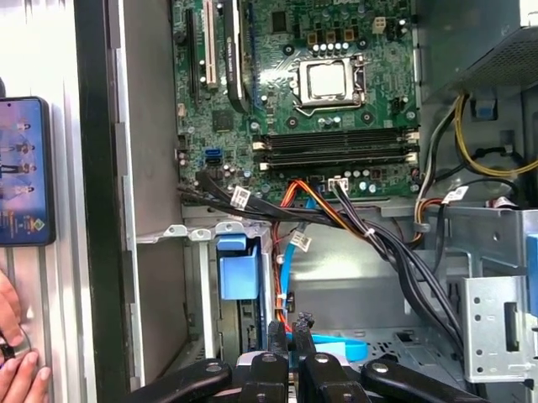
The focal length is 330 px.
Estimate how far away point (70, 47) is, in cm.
37.4
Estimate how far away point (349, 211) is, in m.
0.288
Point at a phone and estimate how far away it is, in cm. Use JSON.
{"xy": [25, 168], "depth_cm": 36.7}
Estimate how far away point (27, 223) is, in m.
0.369
